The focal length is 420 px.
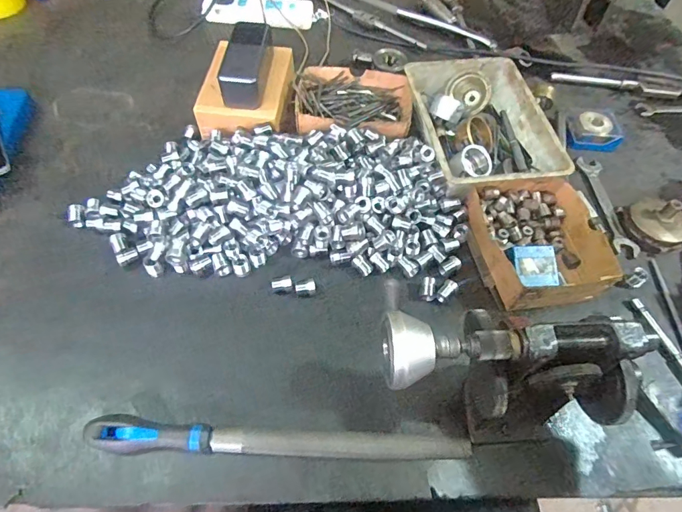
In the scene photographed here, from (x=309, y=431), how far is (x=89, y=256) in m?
0.34

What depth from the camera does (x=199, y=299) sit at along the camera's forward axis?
0.49 m

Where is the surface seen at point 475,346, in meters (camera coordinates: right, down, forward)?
(0.095, 0.064, 0.296)

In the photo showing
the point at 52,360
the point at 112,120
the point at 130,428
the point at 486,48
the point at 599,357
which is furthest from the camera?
the point at 486,48

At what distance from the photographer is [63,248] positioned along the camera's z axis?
0.51m

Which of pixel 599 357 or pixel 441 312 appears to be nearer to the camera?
pixel 599 357

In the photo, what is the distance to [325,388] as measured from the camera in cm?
43.7

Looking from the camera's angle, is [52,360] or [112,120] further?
[112,120]

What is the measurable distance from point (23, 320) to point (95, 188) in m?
0.20

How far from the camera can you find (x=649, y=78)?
0.75 meters

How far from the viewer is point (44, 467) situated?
385 mm

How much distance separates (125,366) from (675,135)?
0.88m

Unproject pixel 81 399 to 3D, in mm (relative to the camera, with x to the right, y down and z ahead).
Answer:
(-261, 144, 420)

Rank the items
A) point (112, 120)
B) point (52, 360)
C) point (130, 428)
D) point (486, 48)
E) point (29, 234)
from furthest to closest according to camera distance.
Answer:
point (486, 48), point (112, 120), point (29, 234), point (52, 360), point (130, 428)

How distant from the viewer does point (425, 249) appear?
1.723 feet

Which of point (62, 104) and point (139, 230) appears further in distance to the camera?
point (62, 104)

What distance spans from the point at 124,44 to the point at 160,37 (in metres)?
0.06

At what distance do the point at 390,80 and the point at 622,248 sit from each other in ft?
1.35

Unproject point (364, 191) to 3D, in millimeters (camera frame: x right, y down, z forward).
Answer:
(29, -80, 513)

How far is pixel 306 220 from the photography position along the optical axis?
0.50 m

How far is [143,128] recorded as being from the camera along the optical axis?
637mm

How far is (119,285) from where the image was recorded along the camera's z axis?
0.49m

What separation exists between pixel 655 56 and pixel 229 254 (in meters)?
0.90
